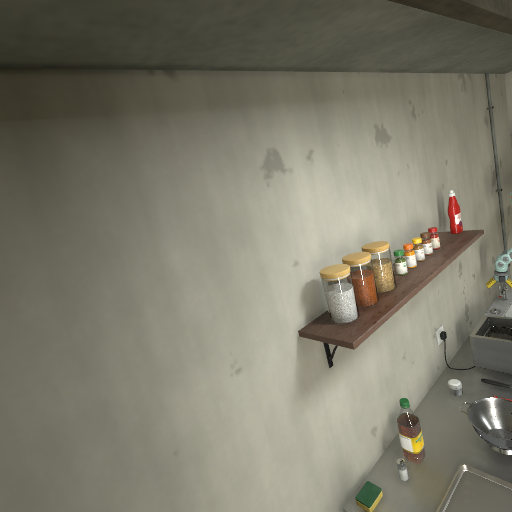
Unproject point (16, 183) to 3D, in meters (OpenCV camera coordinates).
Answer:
(-0.464, -0.141, 0.654)

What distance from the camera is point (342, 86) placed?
4.354 feet

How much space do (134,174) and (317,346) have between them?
0.842 meters

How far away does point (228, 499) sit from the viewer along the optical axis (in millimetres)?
967

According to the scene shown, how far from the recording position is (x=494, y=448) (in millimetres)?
1369

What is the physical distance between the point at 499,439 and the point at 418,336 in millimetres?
536

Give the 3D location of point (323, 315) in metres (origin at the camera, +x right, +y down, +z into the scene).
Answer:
(0.243, 0.214, 1.213)

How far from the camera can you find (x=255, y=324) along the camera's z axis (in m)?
1.035

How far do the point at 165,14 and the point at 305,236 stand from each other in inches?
29.97

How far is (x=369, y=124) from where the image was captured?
4.752ft

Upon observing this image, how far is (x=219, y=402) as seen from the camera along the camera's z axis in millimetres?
950

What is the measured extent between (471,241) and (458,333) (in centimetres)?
75.2

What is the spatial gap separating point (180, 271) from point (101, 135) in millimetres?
365

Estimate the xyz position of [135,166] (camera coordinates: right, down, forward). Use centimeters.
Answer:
(-28.7, -21.3, 80.2)

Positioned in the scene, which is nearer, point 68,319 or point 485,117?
point 68,319

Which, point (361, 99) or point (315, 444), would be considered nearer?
point (315, 444)

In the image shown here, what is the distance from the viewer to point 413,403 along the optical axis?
1687 mm

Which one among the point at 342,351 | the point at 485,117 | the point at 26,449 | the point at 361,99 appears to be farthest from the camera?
the point at 485,117

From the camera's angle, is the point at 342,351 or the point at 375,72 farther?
the point at 375,72

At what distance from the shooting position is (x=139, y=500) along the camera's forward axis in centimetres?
80.3

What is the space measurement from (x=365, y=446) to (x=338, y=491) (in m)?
0.213

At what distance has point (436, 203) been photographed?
1875 millimetres

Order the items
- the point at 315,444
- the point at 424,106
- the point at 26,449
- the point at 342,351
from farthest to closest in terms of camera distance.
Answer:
the point at 424,106 → the point at 342,351 → the point at 315,444 → the point at 26,449
